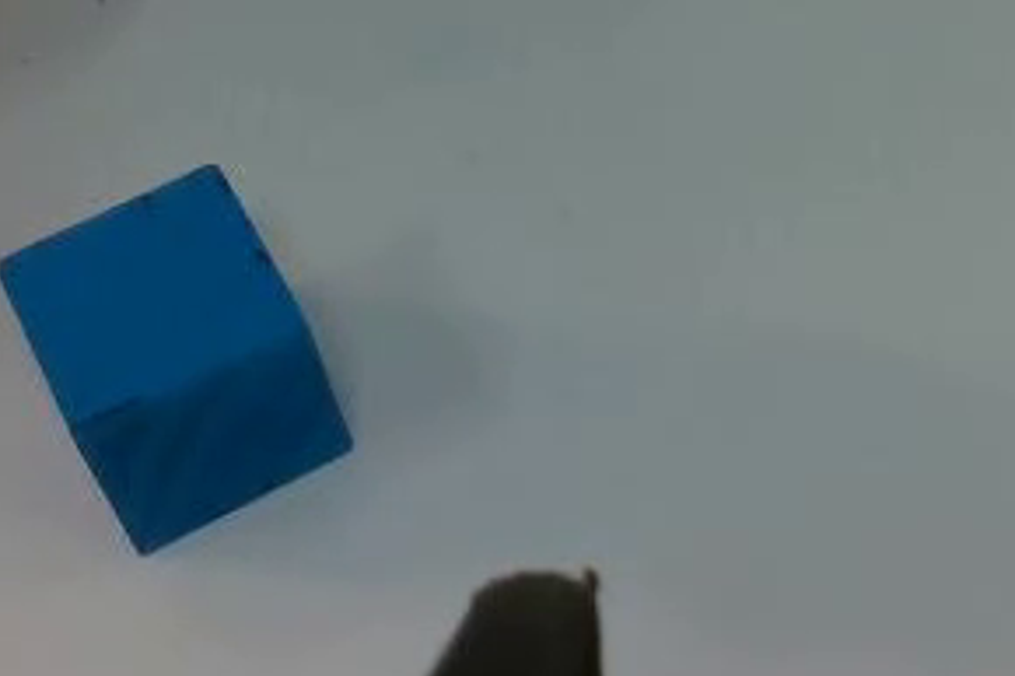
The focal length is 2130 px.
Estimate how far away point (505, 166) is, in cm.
50.3
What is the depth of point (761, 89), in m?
0.514
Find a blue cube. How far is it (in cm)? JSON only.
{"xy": [173, 355], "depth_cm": 41.6}
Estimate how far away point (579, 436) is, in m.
0.455
